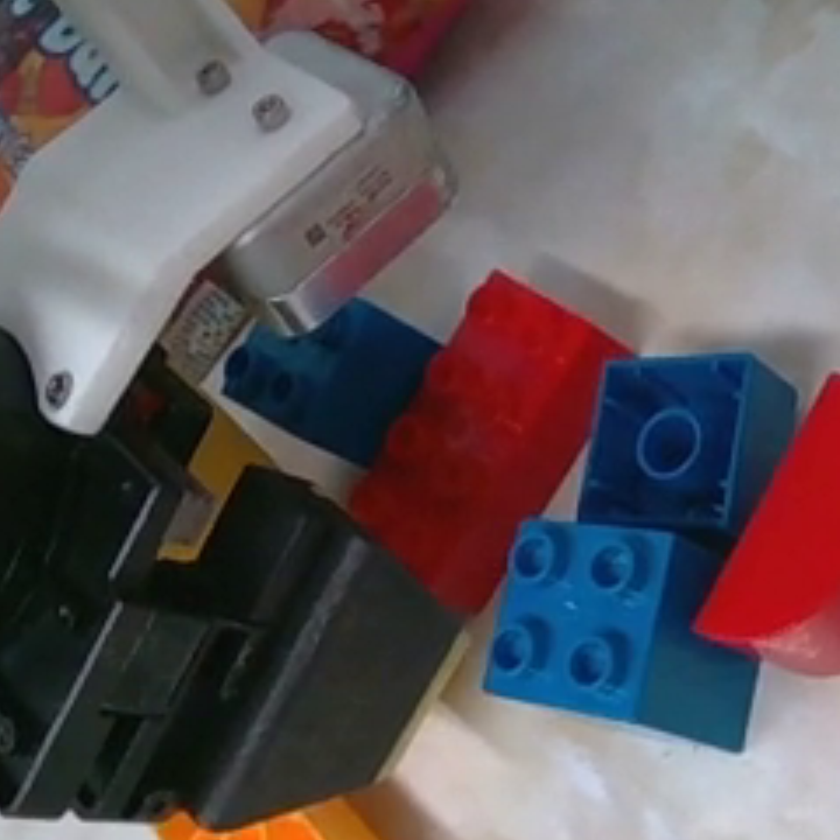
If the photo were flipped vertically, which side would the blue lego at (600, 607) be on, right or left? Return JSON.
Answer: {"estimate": "right"}
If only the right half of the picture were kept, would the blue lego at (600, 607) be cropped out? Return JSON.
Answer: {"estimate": "no"}
